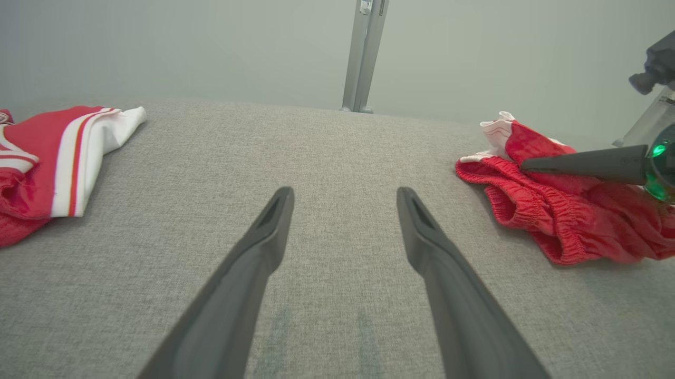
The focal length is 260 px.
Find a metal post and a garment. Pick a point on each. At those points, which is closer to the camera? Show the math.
Metal post: pixel (364, 53), depth ≈ 63.8 cm
Garment: pixel (549, 231), depth ≈ 19.5 cm
Comparison: 19.5 < 63.8
Answer: garment
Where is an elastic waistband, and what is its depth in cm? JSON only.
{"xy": [528, 205], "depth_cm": 19.7}
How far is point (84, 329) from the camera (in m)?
0.13
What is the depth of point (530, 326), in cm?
16.3
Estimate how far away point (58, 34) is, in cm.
53.8
